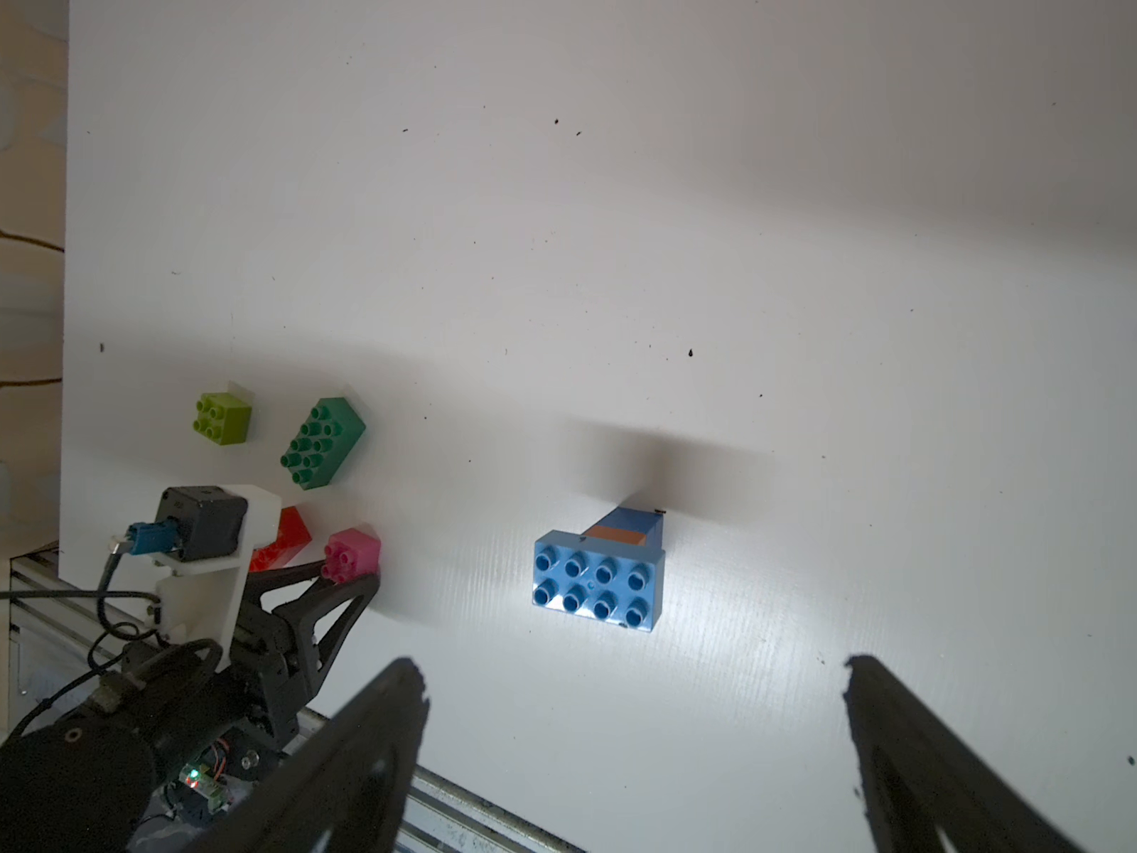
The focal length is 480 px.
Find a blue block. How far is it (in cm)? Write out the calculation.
Location: (599, 578)
Opposite edges: (533, 569), (662, 590)
Apparent size = sqrt((662 - 533)^2 + (590 - 569)^2) = 131 px
Physical size: about 6.3 cm
Depth = focal length * physical size / apparent size = 480 * 6.3 / 131 = 23.1 cm
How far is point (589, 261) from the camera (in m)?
0.300
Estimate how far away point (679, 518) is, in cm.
29.3
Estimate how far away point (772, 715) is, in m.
0.284
